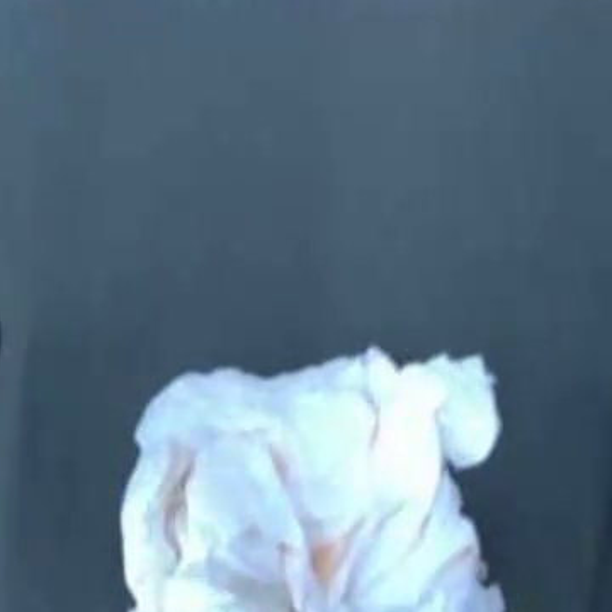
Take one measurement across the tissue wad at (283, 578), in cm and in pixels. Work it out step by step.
Physical span ≈ 4.7 cm
Edges: (122, 566), (502, 596)
Span in the image = sqrt((502 - 122)^2 + (596 - 566)^2) = 381 px
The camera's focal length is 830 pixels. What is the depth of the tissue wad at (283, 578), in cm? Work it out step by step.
Distance = focal length * physical span / span in the image = 830 * 4.7 / 381 = 10.2 cm
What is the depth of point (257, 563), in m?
0.10
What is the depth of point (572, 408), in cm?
12.5
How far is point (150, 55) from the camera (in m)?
0.14
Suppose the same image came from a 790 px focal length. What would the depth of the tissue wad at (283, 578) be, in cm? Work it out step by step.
Distance = focal length * physical span / span in the image = 790 * 4.7 / 381 = 9.7 cm
